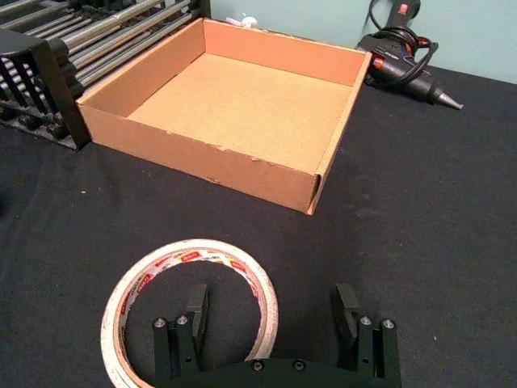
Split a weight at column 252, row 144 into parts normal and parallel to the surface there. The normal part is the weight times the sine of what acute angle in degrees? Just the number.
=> 90
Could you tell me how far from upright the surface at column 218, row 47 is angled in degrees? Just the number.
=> 2
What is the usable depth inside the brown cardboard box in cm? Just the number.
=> 3.8
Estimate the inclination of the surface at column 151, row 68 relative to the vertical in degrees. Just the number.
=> 1
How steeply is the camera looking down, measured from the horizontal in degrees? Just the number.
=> 48
